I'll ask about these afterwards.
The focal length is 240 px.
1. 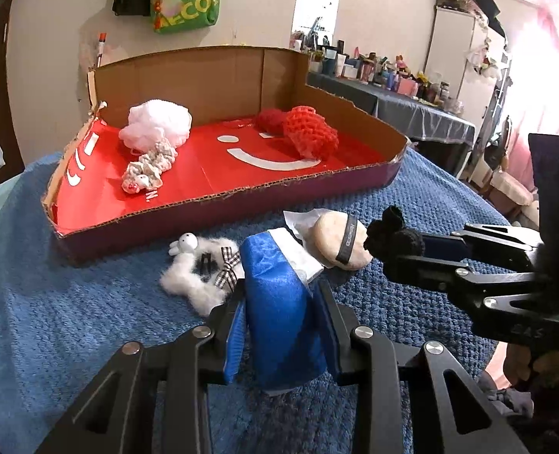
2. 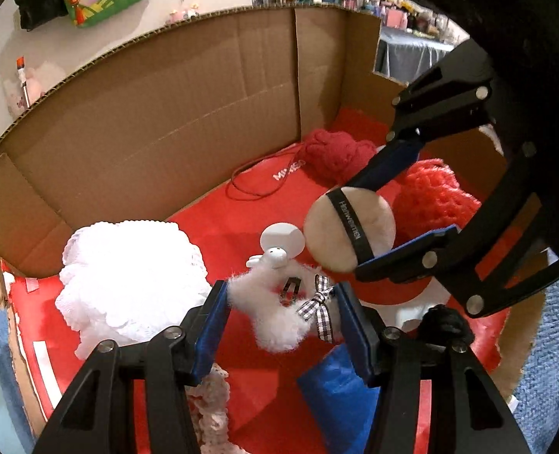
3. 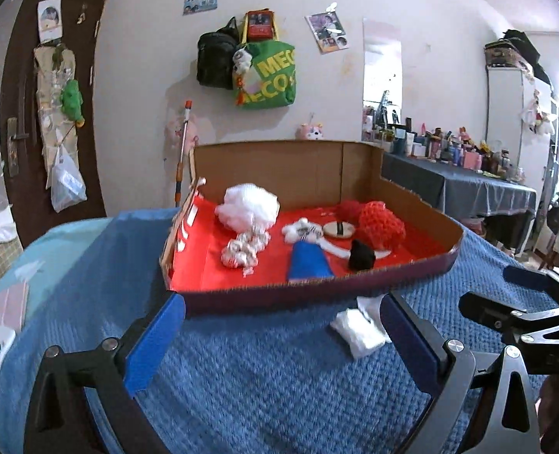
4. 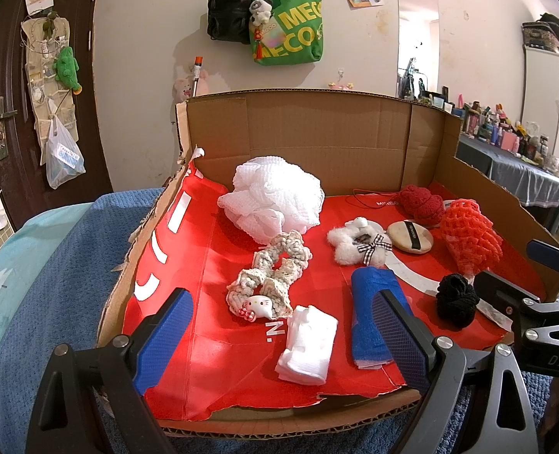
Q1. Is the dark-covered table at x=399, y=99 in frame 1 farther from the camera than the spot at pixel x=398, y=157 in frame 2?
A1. yes

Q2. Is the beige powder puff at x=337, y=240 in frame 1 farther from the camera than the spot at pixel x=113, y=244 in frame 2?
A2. yes

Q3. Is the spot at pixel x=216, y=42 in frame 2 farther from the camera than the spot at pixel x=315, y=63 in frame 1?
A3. no

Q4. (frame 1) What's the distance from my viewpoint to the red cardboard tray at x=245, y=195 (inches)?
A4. around 6.9 inches

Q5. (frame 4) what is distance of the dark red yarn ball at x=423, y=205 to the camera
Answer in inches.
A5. around 9.9 inches

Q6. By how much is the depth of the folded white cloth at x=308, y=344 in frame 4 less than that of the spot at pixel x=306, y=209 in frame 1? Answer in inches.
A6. 4.0 inches

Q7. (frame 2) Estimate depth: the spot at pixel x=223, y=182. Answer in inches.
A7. around 7.9 inches

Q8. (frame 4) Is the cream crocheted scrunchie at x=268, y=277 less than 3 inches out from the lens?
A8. no

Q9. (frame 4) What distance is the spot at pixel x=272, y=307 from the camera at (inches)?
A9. around 6.1 inches

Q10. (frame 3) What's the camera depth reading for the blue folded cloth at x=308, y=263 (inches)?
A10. around 10.9 inches

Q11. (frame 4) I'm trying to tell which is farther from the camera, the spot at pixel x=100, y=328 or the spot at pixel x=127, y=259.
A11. the spot at pixel x=127, y=259

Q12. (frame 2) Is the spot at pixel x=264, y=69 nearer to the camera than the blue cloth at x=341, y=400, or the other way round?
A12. the blue cloth at x=341, y=400

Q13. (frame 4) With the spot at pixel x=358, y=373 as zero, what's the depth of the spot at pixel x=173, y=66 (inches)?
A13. around 31.8 inches

